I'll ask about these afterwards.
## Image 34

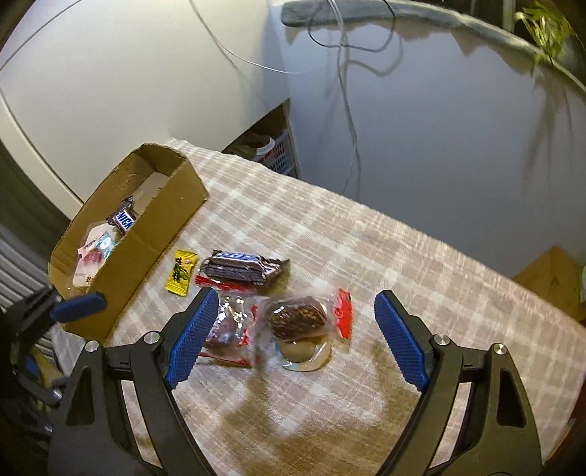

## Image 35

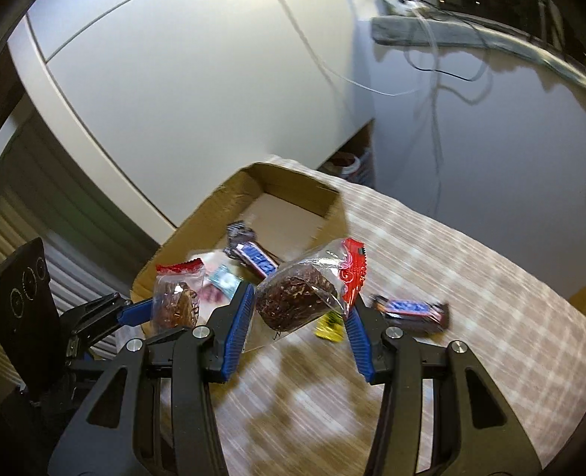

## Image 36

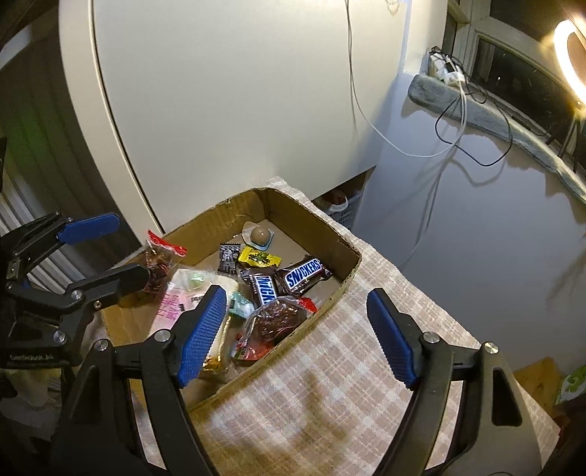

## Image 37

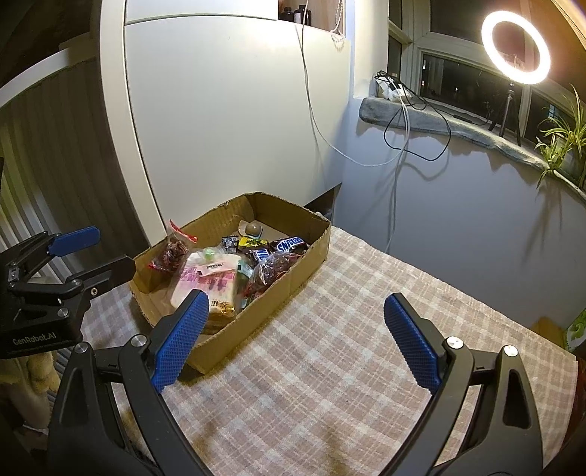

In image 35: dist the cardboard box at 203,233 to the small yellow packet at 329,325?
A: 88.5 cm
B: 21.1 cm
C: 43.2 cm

B: 21.1 cm

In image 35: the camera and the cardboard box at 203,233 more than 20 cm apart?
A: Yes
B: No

A: Yes

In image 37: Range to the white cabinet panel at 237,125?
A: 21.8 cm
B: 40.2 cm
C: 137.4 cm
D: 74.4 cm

B: 40.2 cm

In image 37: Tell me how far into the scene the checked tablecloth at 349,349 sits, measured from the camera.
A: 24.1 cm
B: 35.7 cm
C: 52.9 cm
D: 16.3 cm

A: 24.1 cm

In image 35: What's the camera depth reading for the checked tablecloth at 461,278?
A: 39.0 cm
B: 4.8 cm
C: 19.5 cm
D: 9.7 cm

C: 19.5 cm

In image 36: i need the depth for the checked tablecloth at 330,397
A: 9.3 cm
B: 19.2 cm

B: 19.2 cm

